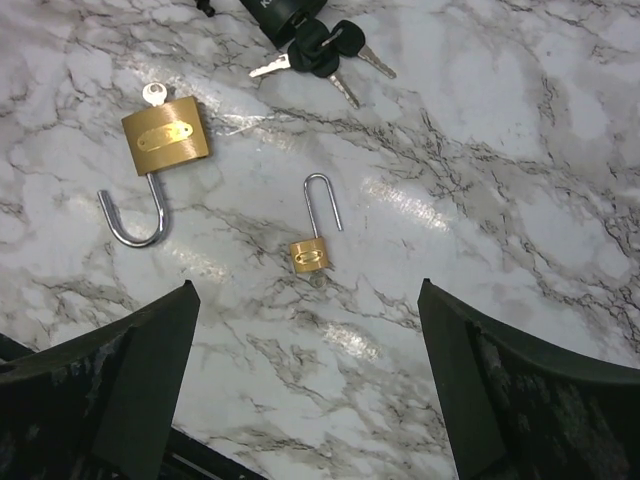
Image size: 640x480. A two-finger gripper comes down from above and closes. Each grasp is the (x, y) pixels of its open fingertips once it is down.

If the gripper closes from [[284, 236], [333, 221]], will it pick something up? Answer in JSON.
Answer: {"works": false, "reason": "slips"}

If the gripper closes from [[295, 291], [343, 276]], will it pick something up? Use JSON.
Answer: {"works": false, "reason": "misses"}

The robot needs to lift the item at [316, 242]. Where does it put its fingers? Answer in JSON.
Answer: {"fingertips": [[281, 260], [338, 246]]}

